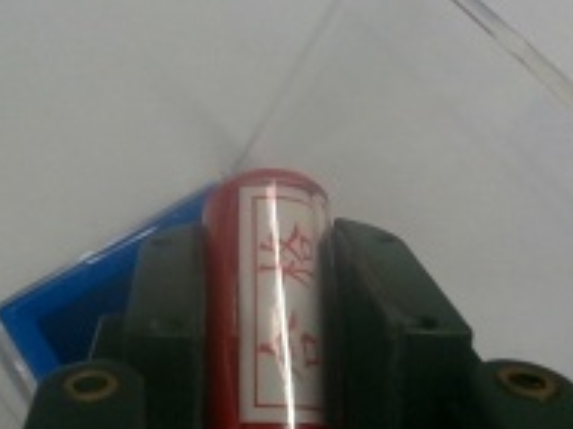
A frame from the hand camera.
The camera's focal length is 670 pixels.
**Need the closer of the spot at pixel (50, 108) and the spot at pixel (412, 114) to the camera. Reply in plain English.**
The spot at pixel (412, 114) is closer to the camera.

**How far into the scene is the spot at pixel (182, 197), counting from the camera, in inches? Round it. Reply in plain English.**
The camera is 9 inches from the spot at pixel (182, 197).

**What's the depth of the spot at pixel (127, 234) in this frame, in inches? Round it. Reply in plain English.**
Depth: 8 inches.

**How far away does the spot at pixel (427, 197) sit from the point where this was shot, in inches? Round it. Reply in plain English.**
The depth is 8 inches.

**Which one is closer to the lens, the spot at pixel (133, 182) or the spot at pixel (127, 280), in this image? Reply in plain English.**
The spot at pixel (127, 280) is closer to the camera.

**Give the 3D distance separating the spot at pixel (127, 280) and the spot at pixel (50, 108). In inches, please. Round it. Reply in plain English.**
That's roughly 3 inches.

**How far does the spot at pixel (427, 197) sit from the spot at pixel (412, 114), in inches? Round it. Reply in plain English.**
approx 1 inch

